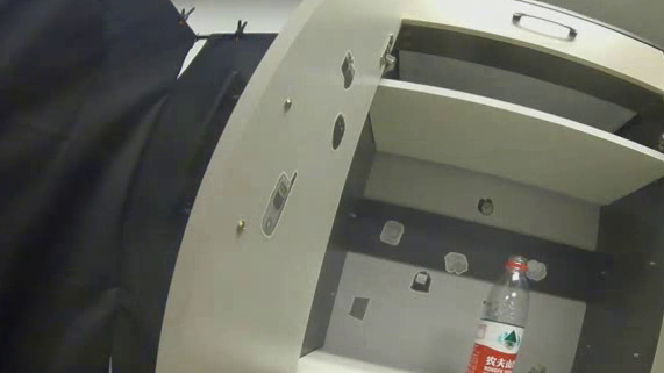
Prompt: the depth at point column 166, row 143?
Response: 102.0 centimeters

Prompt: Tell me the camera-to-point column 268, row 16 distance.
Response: 127.1 centimeters

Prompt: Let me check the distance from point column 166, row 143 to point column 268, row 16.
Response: 66.8 centimeters

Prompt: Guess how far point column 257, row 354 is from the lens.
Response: 25.1 centimeters

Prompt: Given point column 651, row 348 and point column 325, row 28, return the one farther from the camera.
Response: point column 651, row 348

